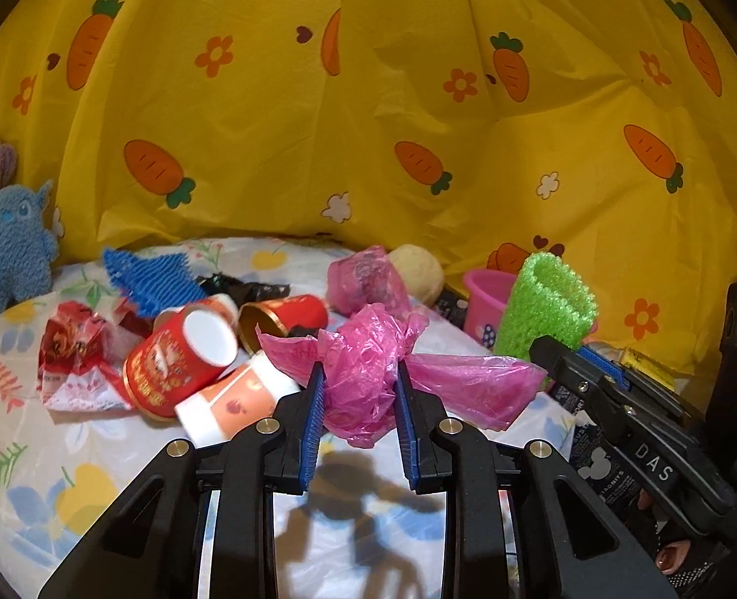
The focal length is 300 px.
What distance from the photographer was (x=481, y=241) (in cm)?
71.5

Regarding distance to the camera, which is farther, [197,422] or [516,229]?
[516,229]

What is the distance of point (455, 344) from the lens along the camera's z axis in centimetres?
40.1

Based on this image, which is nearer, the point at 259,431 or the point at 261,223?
the point at 259,431

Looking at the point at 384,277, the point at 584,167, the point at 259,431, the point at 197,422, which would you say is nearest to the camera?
the point at 259,431

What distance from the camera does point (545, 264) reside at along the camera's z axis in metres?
0.141

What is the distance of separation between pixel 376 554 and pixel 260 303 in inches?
9.29

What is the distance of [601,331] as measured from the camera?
0.500 m

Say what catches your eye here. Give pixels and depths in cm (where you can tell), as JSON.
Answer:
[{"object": "red wrapper", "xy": [78, 346]}, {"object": "blue foam net", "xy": [151, 278]}, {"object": "crumpled pink plastic bag", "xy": [367, 362], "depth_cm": 10.4}, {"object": "red paper cup", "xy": [181, 362], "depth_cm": 16.6}]

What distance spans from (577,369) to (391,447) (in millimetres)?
170

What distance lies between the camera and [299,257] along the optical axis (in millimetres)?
517

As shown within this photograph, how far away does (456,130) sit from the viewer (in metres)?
0.606

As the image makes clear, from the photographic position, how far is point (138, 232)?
40.1 centimetres

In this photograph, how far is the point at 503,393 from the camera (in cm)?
10.8

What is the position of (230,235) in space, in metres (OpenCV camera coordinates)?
(-0.260, -0.120, 0.516)

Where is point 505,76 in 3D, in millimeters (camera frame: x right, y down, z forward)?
(311, -495, 480)

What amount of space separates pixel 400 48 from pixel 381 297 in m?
0.533

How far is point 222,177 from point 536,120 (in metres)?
0.685
